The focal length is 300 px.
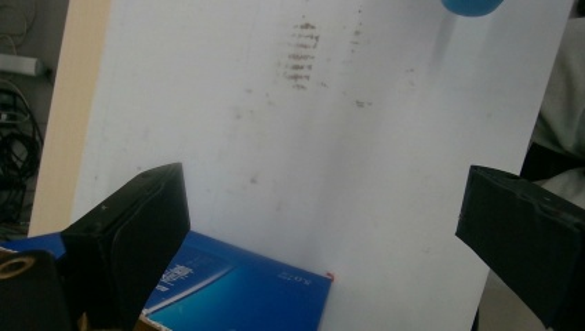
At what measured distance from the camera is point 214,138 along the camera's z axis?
0.35 meters

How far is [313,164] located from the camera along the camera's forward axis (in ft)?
1.07

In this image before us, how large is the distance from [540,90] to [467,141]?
3.05 inches

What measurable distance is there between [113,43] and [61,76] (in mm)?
114

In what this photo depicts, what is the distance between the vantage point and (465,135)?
0.956 ft

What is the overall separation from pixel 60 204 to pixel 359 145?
0.43 m

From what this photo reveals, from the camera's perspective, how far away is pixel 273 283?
28.0 centimetres

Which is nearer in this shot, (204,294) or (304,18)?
(204,294)

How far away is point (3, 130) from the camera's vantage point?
1.25 meters

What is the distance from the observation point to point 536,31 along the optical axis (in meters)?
0.28

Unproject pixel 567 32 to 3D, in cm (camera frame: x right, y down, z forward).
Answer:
(34.8, -16.9, 37.8)

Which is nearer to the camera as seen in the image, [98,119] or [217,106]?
[217,106]

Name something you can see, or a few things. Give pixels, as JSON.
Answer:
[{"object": "bottle", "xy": [472, 6]}]

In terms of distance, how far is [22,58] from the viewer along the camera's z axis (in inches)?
45.76

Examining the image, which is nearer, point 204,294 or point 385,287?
point 204,294

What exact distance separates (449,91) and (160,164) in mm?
335

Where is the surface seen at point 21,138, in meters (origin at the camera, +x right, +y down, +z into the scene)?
(-1.137, -0.114, 1.245)

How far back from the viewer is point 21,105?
48.61 inches
